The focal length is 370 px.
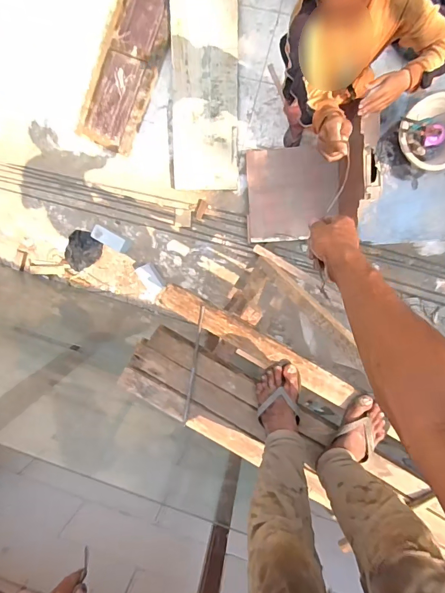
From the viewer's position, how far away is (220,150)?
2.351 meters

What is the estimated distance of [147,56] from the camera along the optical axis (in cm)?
231.6

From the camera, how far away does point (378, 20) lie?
3.569ft

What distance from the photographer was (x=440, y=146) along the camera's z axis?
1424 mm

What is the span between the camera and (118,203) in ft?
8.637

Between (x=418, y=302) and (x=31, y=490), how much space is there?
2.306 metres

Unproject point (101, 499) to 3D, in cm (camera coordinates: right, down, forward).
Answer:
(-51.2, 85.5, 157.8)

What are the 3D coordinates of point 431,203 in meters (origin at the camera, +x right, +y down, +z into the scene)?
(0.852, -0.380, 1.523)

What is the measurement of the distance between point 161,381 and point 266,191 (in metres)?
1.641

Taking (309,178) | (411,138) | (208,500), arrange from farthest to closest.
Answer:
(309,178)
(208,500)
(411,138)

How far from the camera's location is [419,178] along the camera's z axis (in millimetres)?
1503

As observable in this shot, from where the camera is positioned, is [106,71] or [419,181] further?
[106,71]

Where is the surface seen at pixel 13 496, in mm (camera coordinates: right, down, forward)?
(-780, 745, 1394)

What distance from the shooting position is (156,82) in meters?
2.345

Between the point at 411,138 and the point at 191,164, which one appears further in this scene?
the point at 191,164

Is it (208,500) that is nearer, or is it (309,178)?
(208,500)

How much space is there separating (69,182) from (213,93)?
1.187 meters

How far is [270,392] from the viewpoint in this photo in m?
0.940

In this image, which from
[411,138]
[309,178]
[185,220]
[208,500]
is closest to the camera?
[411,138]

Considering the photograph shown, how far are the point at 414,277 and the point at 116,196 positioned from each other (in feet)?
6.771

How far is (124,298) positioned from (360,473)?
219.2 cm

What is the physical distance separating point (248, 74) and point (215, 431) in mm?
2144

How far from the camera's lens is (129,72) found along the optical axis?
2.368m
